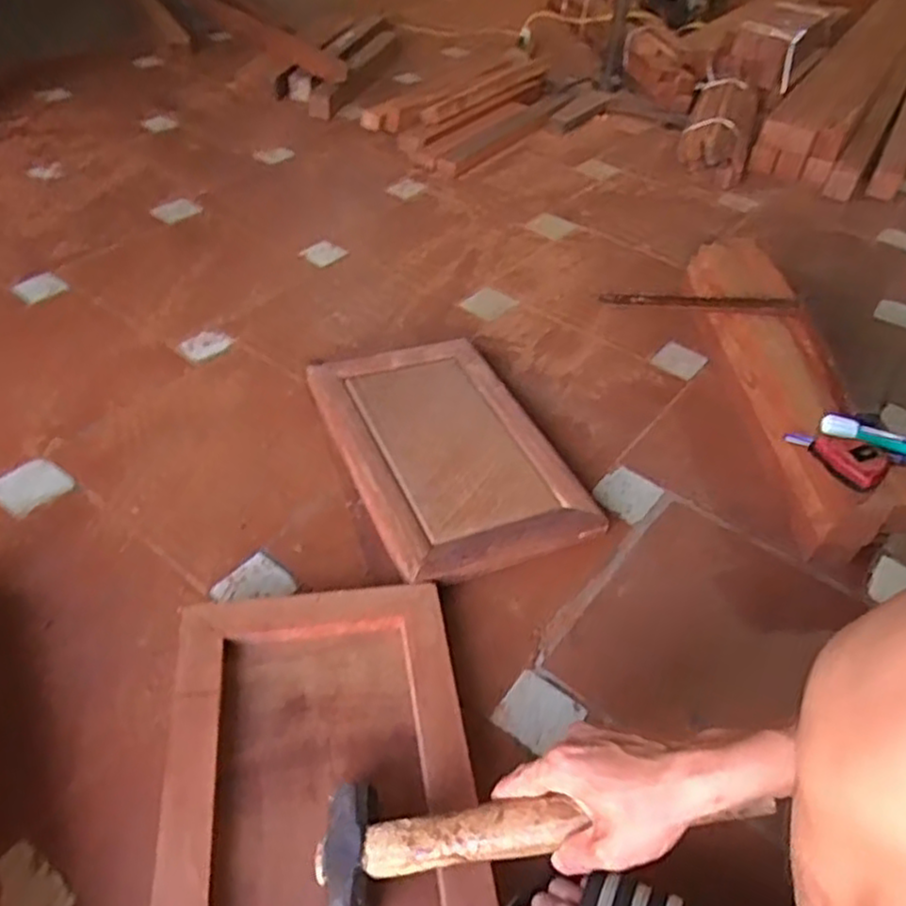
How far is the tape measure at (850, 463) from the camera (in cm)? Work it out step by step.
Endpoints: (810, 443), (884, 479)
Real size ≈ 8.7 cm
Size in pixels = √((884 - 810)² + (479 - 443)²) = 82 px
Focal length ≈ 700 px
Distance = focal length × real size / size in pixels = 700 × 8.7 / 82 = 74.3 cm
